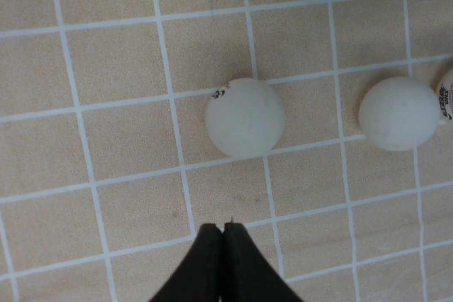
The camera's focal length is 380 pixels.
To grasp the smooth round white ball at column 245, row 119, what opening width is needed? Approx. 3.8 centimetres
